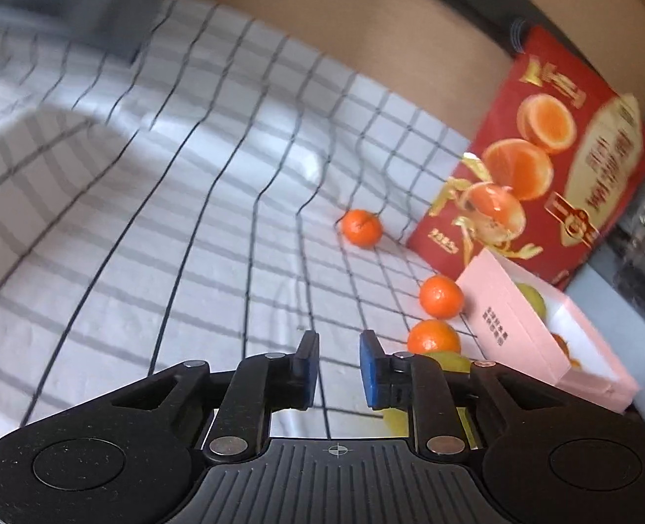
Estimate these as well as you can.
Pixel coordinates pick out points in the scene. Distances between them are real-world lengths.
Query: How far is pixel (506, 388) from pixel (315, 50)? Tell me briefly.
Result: Measured in 3D, the distance from pixel (506, 388) to pixel (315, 50) is 0.413m.
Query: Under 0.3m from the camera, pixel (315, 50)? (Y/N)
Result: N.
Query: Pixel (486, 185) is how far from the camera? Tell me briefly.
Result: The z-distance from the camera to pixel (486, 185) is 0.410m.
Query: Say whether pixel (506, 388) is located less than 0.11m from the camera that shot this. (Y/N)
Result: Y.
